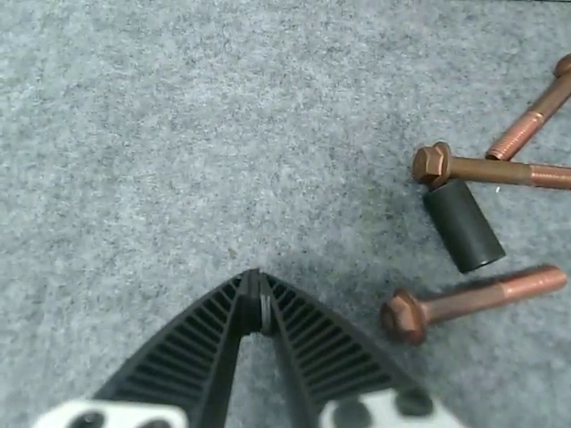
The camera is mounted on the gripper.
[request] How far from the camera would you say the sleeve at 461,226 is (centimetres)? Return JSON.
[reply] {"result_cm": 15.7}
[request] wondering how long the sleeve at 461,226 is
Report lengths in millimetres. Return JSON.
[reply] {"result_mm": 34}
